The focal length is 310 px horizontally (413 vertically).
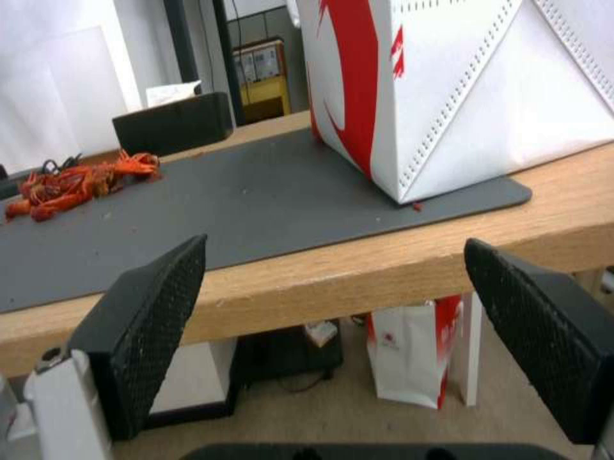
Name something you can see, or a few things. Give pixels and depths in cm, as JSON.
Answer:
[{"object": "small bag", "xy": [409, 358], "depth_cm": 97.5}]

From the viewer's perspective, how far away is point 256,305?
185mm

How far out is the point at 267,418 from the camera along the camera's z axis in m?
1.093

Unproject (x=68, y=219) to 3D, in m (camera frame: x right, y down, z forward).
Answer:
(-0.306, -0.015, 0.393)

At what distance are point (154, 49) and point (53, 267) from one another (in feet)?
2.462

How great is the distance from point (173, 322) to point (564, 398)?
105 millimetres

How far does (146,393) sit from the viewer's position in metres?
0.080

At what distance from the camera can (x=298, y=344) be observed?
1.247m

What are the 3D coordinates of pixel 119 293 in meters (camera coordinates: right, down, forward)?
(-0.052, 0.012, 0.084)

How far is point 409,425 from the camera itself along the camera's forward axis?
97.6 centimetres

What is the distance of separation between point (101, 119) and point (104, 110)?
0.021 meters

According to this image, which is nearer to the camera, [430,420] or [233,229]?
[233,229]

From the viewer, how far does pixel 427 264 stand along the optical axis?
0.569 feet

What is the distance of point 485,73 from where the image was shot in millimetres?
208

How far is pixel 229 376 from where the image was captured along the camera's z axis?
1175 millimetres

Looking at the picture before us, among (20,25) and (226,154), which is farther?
(20,25)

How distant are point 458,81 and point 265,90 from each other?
2222 mm

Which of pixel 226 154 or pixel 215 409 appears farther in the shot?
pixel 215 409
